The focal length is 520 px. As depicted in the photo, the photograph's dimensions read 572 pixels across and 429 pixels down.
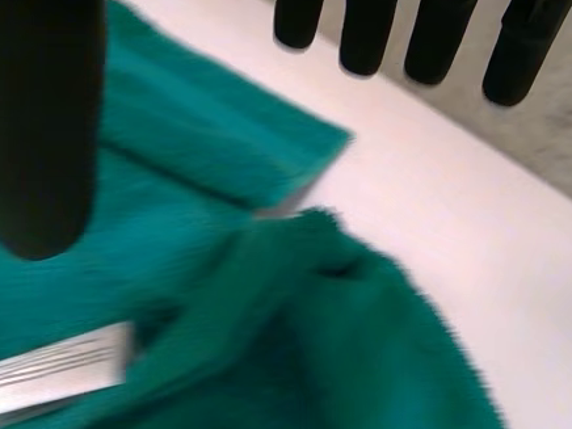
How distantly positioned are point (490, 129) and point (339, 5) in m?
0.25

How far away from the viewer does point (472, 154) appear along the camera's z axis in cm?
55.9

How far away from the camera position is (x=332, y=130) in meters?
0.46

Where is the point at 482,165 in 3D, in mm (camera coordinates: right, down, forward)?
(207, -51, 542)

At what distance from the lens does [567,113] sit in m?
0.55

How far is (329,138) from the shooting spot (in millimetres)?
454

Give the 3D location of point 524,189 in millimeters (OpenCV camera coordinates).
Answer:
(250, -26, 538)

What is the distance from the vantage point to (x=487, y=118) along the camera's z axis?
23.66 inches

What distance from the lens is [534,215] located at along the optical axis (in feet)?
1.62

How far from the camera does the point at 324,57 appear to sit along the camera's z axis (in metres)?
0.61

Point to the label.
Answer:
(32, 374)

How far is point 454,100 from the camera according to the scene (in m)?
0.62
